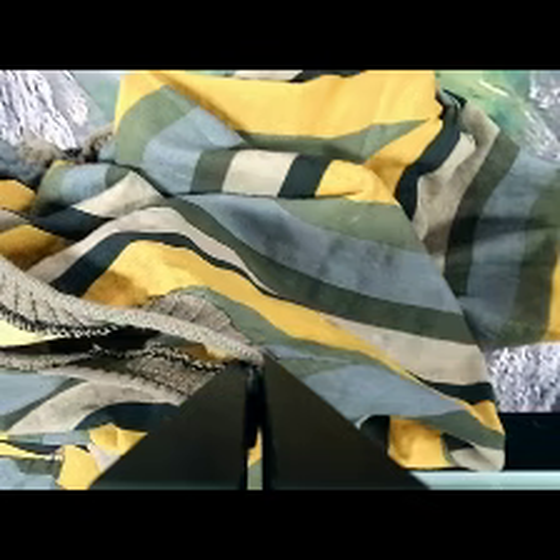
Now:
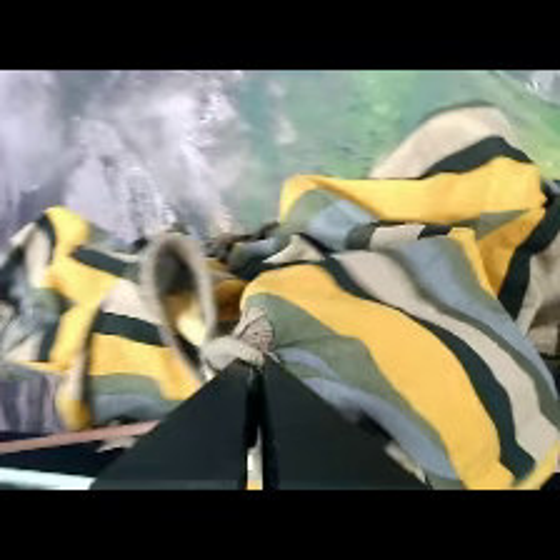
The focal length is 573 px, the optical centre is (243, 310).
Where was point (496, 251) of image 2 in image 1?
[384, 171]
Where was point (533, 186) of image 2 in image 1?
[429, 92]
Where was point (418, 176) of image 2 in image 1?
[296, 78]
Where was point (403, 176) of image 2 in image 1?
[278, 78]
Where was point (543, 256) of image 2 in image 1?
[432, 177]
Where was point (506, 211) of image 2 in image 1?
[400, 122]
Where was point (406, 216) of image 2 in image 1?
[283, 128]
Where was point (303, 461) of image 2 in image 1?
on the gripper
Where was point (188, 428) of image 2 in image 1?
on the gripper
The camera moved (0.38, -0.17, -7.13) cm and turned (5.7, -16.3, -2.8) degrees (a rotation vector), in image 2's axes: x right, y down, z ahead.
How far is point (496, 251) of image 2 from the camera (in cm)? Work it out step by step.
Same point in image 1: (384, 171)
Lens distortion: small
Without the rotation = (384, 171) rotated by (-5.7, 16.3, 2.8) degrees = (577, 229)
Disparity in x = 577 - 496 = 81 px
Pixels from centre = 577 - 243 = 334 px
Depth = (focal length · move right - pixels from centre · move ahead) / disparity = (573 · 0.38 - 334 · (-7.13)) / 81 = (217.74 - (-2381.42)) / 81 = 2599.16 / 81 = 32.1 cm
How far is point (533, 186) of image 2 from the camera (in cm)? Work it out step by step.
Same point in image 1: (429, 92)
Lens distortion: small
Without the rotation = (429, 92) rotated by (-5.7, 16.3, 2.8) degrees = (634, 143)
Disparity in x = 634 - 533 = 101 px
Pixels from centre = 634 - 243 = 391 px
Depth = (focal length · move right - pixels from centre · move ahead) / disparity = (573 · 0.38 - 391 · (-7.13)) / 101 = (217.74 - (-2787.83)) / 101 = 3005.57 / 101 = 29.8 cm
